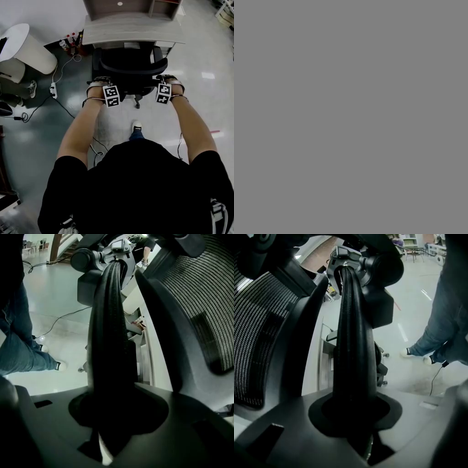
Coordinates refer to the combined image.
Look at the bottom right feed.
- camera range to the point at (407, 380) (cm): 74.3
- 3D distance between the point at (316, 374) and the point at (384, 332) (cm): 119.1
- the point at (316, 374) observed depth (cm): 58.3
- sensor-to-point at (402, 297) distance (cm): 109.1
- d(the point at (407, 380), the point at (327, 372)) (cm): 116.8
- Euclidean the point at (402, 297)–the point at (380, 332) (cm): 103.9
- the point at (320, 371)-the point at (384, 332) closer to camera: point at (320, 371)
